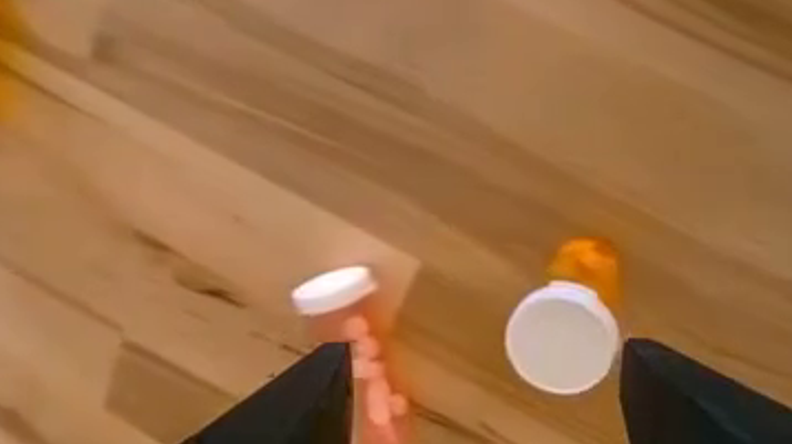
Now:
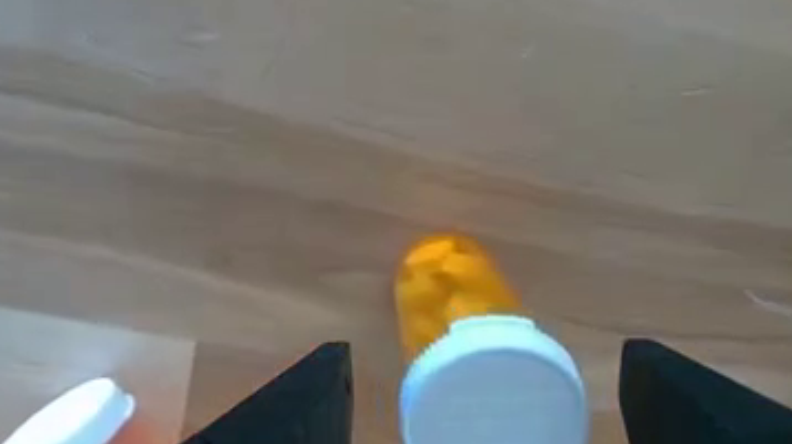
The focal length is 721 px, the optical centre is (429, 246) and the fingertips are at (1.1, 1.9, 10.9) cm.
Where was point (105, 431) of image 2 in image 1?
[355, 295]
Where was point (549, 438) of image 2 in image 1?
[585, 359]
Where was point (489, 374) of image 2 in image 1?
[561, 313]
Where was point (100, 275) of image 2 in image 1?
[379, 204]
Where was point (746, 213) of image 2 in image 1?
out of view
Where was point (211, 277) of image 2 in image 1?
[441, 225]
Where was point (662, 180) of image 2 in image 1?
[767, 246]
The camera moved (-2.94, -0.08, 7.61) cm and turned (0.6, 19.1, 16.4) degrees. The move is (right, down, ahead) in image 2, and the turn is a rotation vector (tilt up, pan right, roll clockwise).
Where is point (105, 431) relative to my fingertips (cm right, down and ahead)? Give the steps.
Same point in image 1: (355, 295)
Lens distortion: small
Corrected for the turn = (355, 295) rotated by (-0.6, -19.1, -16.4) degrees = (117, 365)
Shift in y = 365 - 431 = -66 px
Pixels from centre = 365 - 246 = 119 px
Depth = (focal length · move down - pixels from centre · move ahead) / shift = (721 · (-0.08) - 119 · 7.61) / (-66) = (-57.68 - 905.59) / (-66) = -963.27 / (-66) = 14.6 cm
Right of the camera = (x - centre x) · depth / focal length = (105 - 429) · 14.6 / 721 = -6.6 cm
Down from the camera = (y - centre y) · depth / focal length = (431 - 246) · 14.6 / 721 = 3.7 cm
Offset = (right, down, depth) - fingertips = (-6.6, 3.7, 14.6) - (1.1, 1.9, 10.9) = (-7.7, 1.8, 3.7) cm
Between the fingers? no
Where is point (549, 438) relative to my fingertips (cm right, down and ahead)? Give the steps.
Same point in image 1: (585, 359)
Lens distortion: small
Corrected for the turn = (585, 359) rotated by (-0.6, -19.1, -16.4) degrees = (371, 350)
Shift in x = 371 - 549 = -178 px
Pixels from centre = 371 - 429 = -58 px
Depth = (focal length · move right - pixels from centre · move ahead) / shift = (721 · (-2.94) - (-58) · 7.61) / (-178) = (-2119.74 - (-441.38)) / (-178) = -1678.36 / (-178) = 9.4 cm
Right of the camera = (x - centre x) · depth / focal length = (549 - 429) · 9.4 / 721 = 1.6 cm
Down from the camera = (y - centre y) · depth / focal length = (438 - 246) · 9.4 / 721 = 2.5 cm
Offset = (right, down, depth) - fingertips = (1.6, 2.5, 9.4) - (1.1, 1.9, 10.9) = (0.5, 0.6, -1.5) cm
Between the fingers? yes
